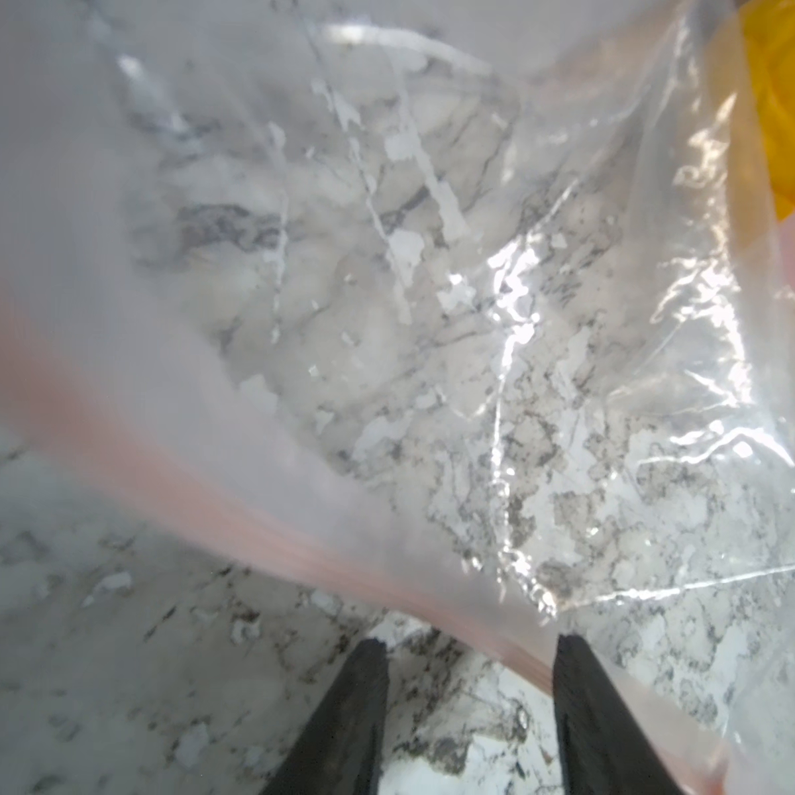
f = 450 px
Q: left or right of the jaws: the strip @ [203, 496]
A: left
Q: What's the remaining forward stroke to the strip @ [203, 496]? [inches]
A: 0.2 in
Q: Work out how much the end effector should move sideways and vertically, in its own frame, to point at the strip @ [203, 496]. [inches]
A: left 1.9 in; up 1.4 in
